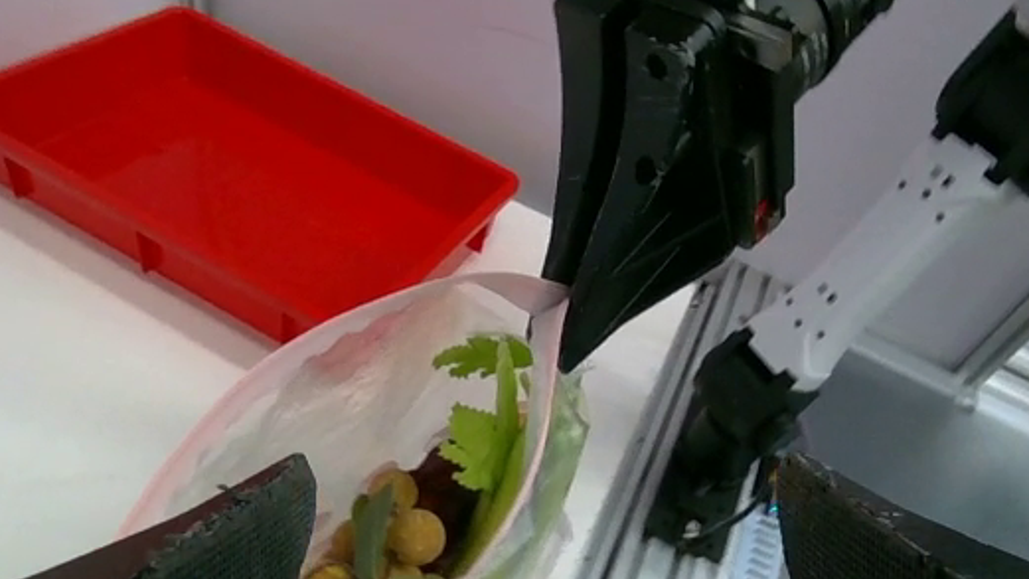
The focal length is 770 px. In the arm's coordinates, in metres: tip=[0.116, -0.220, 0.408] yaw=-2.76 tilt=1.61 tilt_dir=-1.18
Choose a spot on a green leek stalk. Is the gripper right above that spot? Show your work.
Green leek stalk: at (502, 443)
Spot straight below the gripper: below the picture
Error right in the picture ≈ 0.008 m
Error up in the picture ≈ 0.084 m
Picture right, in the arm's axes = (cos(yaw), sin(yaw)) = (cos(-2.76), sin(-2.76)) = (-0.928, -0.372)
Picture up, in the arm's axes = (-sin(yaw), cos(yaw)) = (0.372, -0.928)
Move = error right × picture right + error up × picture up = 0.008 × (-0.928, -0.372) + 0.084 × (0.372, -0.928) = (0.024, -0.081) m
Goal = tip + move = (0.116, -0.220) + (0.024, -0.081) = (0.140, -0.301) m
Length of the move = √(0.024² + (-0.081)²) = 0.084 m
Lined up (within 0.02 m)? 0.084 ≥ 0.02, so no
